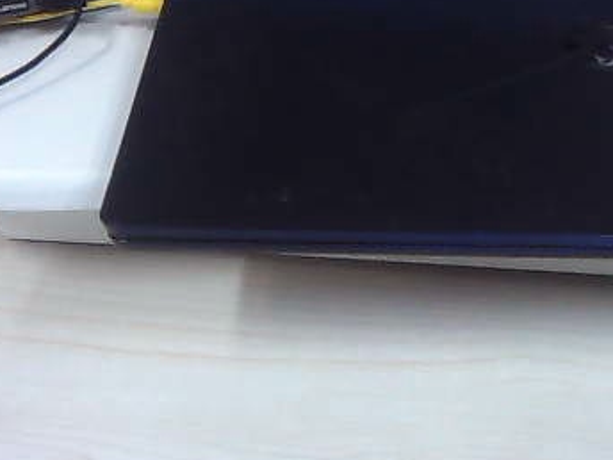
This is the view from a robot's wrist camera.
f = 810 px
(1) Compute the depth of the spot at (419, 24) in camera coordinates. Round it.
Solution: 33 cm
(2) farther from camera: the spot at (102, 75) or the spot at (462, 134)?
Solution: the spot at (102, 75)
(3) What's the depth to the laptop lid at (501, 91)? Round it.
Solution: 29 cm
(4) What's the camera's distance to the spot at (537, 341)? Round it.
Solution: 29 cm
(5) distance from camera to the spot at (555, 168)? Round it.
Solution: 25 cm
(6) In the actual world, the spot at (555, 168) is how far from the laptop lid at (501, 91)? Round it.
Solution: 5 cm
